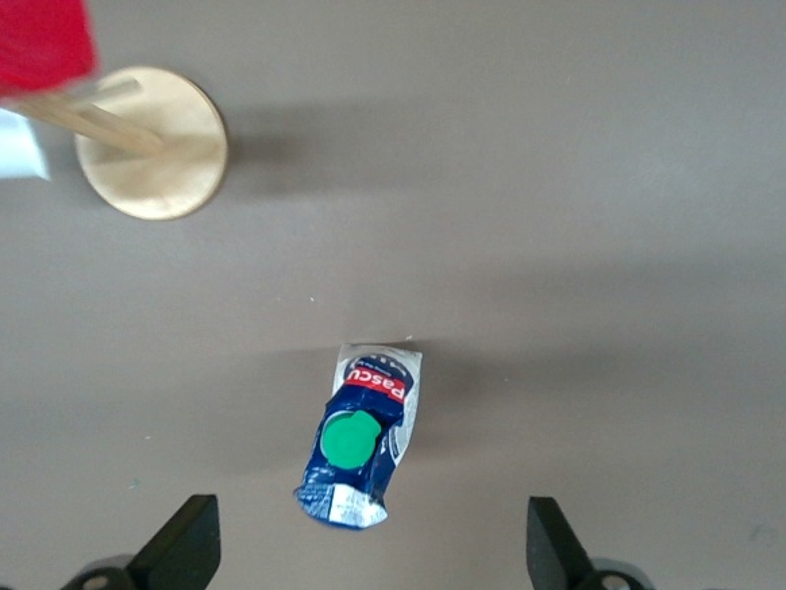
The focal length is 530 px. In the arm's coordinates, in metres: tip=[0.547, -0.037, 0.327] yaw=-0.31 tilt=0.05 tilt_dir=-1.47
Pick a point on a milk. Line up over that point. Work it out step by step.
Milk: pixel (362, 435)
Spot straight below the gripper: (384, 400)
Offset right in the picture ≈ -0.013 m
Offset up in the picture ≈ -0.017 m
Picture right, in the arm's axes = (cos(yaw), sin(yaw)) = (cos(-0.31), sin(-0.31)) = (0.952, -0.305)
Picture up, in the arm's axes = (-sin(yaw), cos(yaw)) = (0.305, 0.952)
Move = offset right × picture right + offset up × picture up = -0.013 × (0.952, -0.305) + (-0.017) × (0.305, 0.952) = (-0.018, -0.012) m
Goal = tip + move = (0.547, -0.037) + (-0.018, -0.012) = (0.529, -0.049) m
Length of the move = √((-0.018)² + (-0.012)²) = 0.022 m
Lined up before the move (within 0.02 m)? 0.022 ≥ 0.02, so no
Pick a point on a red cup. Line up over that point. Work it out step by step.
Red cup: pixel (24, 49)
Spot straight below the gripper: (384, 400)
Offset right in the picture ≈ -0.120 m
Offset up in the picture ≈ 0.160 m
Picture right, in the arm's axes = (cos(yaw), sin(yaw)) = (cos(-0.31), sin(-0.31)) = (0.952, -0.305)
Picture up, in the arm's axes = (-sin(yaw), cos(yaw)) = (0.305, 0.952)
Move = offset right × picture right + offset up × picture up = -0.120 × (0.952, -0.305) + 0.160 × (0.305, 0.952) = (-0.065, 0.189) m
Goal = tip + move = (0.547, -0.037) + (-0.065, 0.189) = (0.482, 0.152) m
Length of the move = √((-0.065)² + 0.189²) = 0.200 m
Lined up before the move (within 0.02 m)? 0.200 ≥ 0.02, so no
